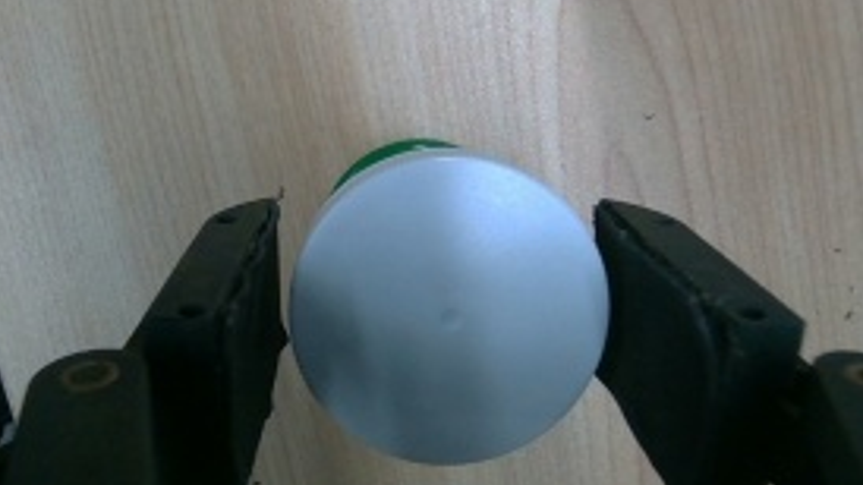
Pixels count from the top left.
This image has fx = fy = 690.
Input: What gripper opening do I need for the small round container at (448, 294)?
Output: 3.7cm
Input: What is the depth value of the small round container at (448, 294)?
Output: 7.8cm
